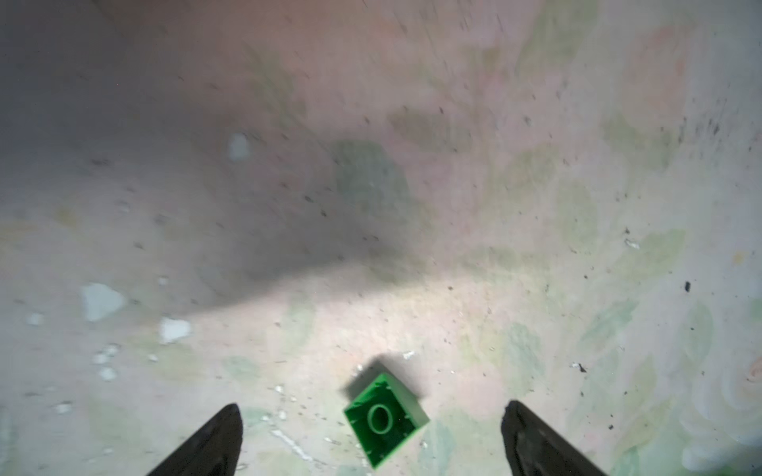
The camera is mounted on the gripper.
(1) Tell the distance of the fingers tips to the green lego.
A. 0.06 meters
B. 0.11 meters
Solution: A
